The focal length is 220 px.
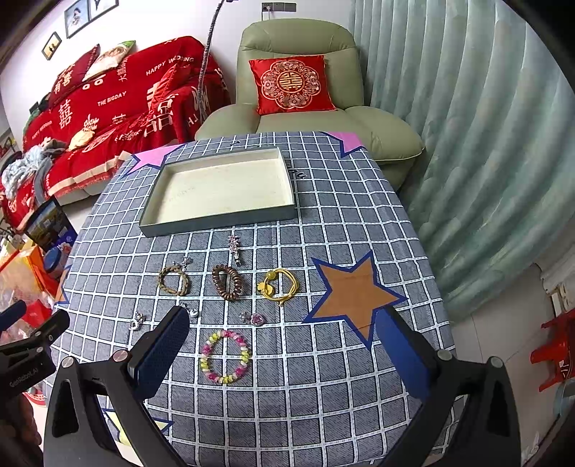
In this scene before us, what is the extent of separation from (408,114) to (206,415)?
1.333 m

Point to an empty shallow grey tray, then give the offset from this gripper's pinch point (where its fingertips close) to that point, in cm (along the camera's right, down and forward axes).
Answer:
[219, 225], offset (-10.9, -7.3, 24.7)

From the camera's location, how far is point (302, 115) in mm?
931

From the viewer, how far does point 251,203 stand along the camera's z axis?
41.4 cm

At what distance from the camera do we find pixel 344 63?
36.90 inches

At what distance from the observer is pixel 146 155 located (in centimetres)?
57.7

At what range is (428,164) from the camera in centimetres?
77.0

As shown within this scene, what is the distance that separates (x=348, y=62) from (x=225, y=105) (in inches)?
36.18

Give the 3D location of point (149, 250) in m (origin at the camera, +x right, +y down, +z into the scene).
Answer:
(-0.243, 0.009, 0.355)

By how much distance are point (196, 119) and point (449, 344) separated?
46.42 inches

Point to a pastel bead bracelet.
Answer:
[225, 356]

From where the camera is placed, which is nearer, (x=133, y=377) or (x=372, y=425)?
(x=133, y=377)

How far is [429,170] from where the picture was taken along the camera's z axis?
2.455 ft

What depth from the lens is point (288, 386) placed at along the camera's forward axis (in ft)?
0.763

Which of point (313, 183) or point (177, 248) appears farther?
point (313, 183)

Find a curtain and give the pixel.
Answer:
(478, 144)

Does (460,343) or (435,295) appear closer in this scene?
(435,295)

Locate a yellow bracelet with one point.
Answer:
(279, 283)

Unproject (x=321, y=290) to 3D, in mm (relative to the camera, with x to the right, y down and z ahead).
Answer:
(58, 64, 311)

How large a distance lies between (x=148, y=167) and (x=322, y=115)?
32.19 inches

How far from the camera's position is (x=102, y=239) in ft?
1.220

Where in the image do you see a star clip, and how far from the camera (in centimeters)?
(234, 244), 35.3 centimeters

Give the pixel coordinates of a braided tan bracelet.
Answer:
(173,280)
